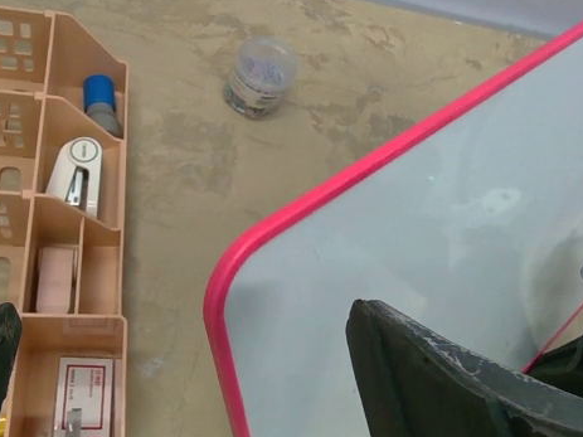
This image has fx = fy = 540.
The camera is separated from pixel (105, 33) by 52 centimetres.
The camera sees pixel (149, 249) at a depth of 43 centimetres.
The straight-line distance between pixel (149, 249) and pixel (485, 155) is 27 centimetres.
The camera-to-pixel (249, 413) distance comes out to 21 centimetres.
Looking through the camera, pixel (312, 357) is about 22 centimetres away.
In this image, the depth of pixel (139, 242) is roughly 43 centimetres.
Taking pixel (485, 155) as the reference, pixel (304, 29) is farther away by 35 centimetres.
